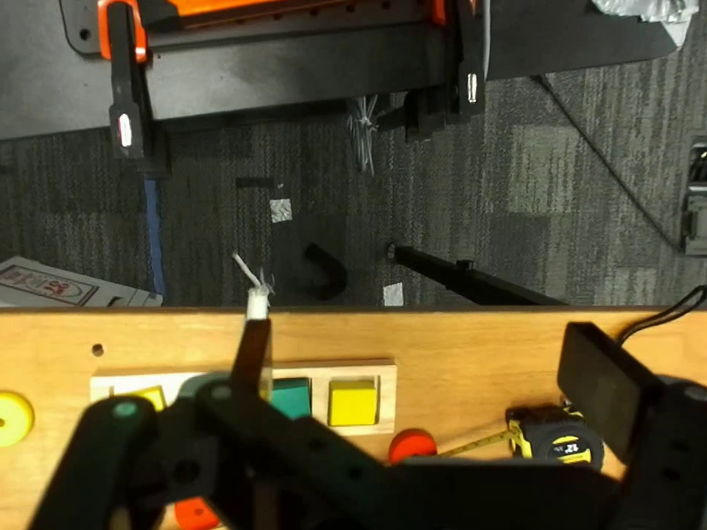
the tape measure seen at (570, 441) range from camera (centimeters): 40
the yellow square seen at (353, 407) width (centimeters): 4
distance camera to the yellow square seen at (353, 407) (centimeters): 39
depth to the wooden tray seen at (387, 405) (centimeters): 40
